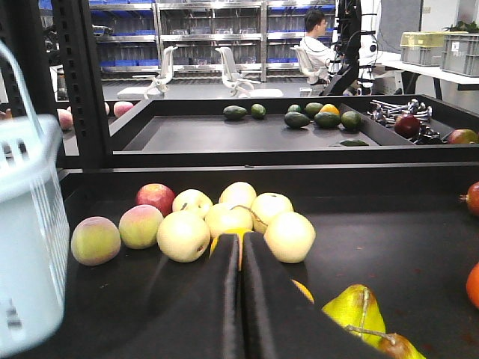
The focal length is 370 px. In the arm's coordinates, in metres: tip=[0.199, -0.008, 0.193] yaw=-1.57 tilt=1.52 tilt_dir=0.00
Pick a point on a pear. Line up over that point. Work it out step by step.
Pear: pixel (355, 308)
Spot straight below the gripper: below the picture
Gap right in the picture ≈ 0.134 m
Gap up in the picture ≈ 0.205 m
Picture right, in the arm's axes = (cos(yaw), sin(yaw)) = (cos(-1.57), sin(-1.57)) = (0.001, -1.000)
Picture up, in the arm's axes = (-sin(yaw), cos(yaw)) = (1.000, 0.001)
Move = gap right * picture right + gap up * picture up = 0.134 * (0.001, -1.000) + 0.205 * (1.000, 0.001) = (0.205, -0.134) m
Goal = tip + move = (0.199, -0.008) + (0.205, -0.134) = (0.404, -0.142) m
Length of the move = sqrt(0.205^2 + (-0.134)^2) = 0.245 m
Lined up before the move (within 0.02 m)? 0.245 >= 0.02, so no
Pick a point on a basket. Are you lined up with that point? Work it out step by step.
Basket: pixel (34, 224)
Spot straight below the gripper: below the picture
Gap right in the picture ≈ -0.181 m
Gap up in the picture ≈ 0.195 m
Picture right, in the arm's axes = (cos(yaw), sin(yaw)) = (cos(-1.57), sin(-1.57)) = (0.001, -1.000)
Picture up, in the arm's axes = (-sin(yaw), cos(yaw)) = (1.000, 0.001)
Move = gap right * picture right + gap up * picture up = -0.181 * (0.001, -1.000) + 0.195 * (1.000, 0.001) = (0.195, 0.181) m
Goal = tip + move = (0.199, -0.008) + (0.195, 0.181) = (0.394, 0.173) m
Length of the move = sqrt(0.195^2 + 0.181^2) = 0.266 m
Lined up (within 0.02 m)? 0.266 >= 0.02, so no
